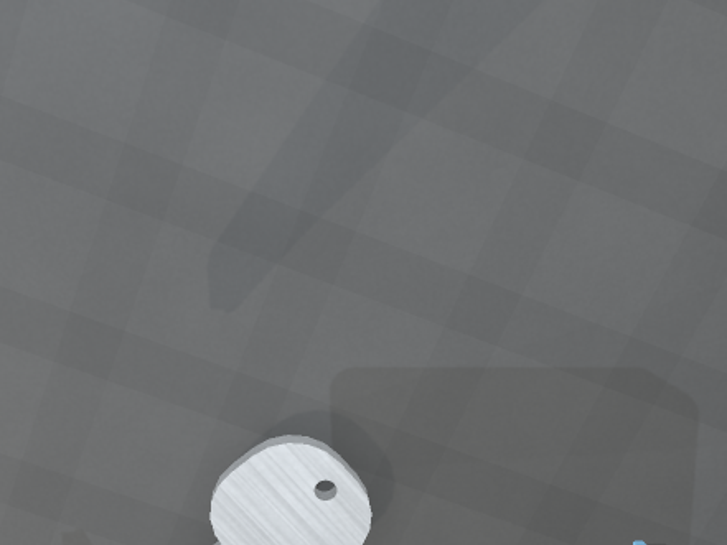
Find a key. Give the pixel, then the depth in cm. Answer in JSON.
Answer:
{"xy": [272, 524], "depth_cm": 13.6}

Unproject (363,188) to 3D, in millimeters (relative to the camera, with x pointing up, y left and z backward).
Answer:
(13, 0, -127)

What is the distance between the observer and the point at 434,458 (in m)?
0.140

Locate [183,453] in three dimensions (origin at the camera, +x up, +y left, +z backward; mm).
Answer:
(-32, 32, -135)

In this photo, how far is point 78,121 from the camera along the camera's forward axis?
0.119m

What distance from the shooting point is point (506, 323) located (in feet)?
0.442

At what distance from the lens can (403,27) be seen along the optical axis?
121 mm

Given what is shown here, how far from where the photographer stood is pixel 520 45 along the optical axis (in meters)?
0.124

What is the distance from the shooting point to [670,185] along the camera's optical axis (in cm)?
13.2

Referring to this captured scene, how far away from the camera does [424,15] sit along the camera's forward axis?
121 mm

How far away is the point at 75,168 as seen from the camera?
121mm
